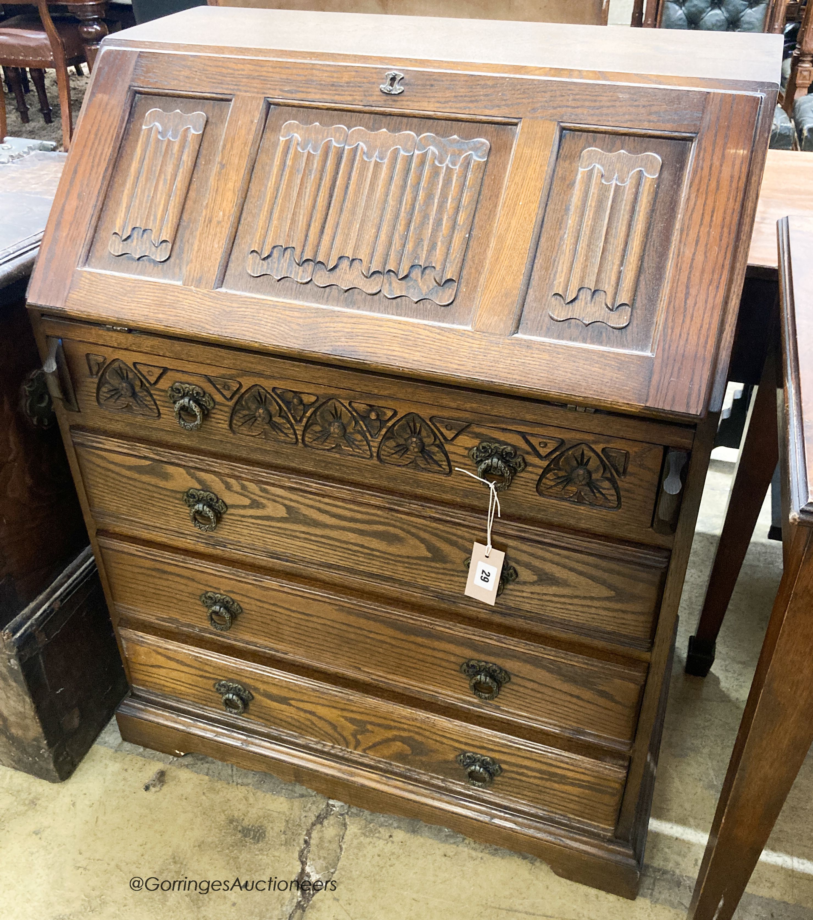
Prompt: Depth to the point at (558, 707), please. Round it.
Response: 60 inches

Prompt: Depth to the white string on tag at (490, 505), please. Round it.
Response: 53 inches

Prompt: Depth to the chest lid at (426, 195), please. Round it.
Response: 53 inches

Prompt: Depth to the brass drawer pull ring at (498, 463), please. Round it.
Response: 52 inches

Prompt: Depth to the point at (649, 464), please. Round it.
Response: 50 inches

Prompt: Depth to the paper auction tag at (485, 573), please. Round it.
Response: 56 inches

